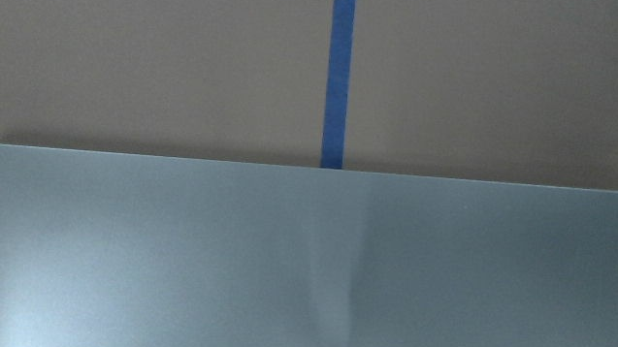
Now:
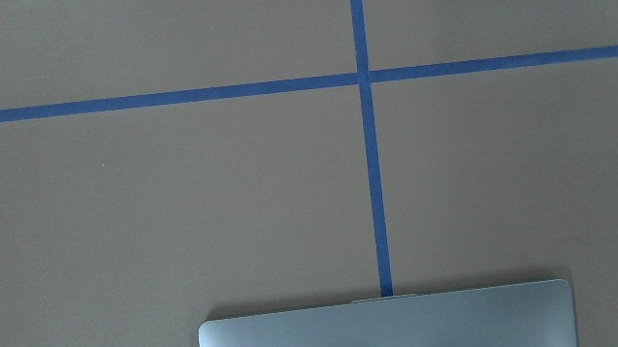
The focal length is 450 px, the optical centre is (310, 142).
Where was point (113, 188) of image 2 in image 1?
out of view
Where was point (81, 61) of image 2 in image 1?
out of view
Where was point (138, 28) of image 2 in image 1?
out of view
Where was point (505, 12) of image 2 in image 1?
out of view
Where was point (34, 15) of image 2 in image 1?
out of view
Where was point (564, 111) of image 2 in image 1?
out of view
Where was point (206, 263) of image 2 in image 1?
out of view
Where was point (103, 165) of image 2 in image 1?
out of view
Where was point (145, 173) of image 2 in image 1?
out of view
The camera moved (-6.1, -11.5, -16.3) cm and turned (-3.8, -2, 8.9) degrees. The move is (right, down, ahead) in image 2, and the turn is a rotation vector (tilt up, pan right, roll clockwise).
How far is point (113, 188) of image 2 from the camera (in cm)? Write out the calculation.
In image 1: out of view, so can't triangulate
Estimated depth ≈ 37.4 cm
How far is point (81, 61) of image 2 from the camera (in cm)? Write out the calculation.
In image 1: out of view, so can't triangulate
Estimated depth ≈ 37.1 cm
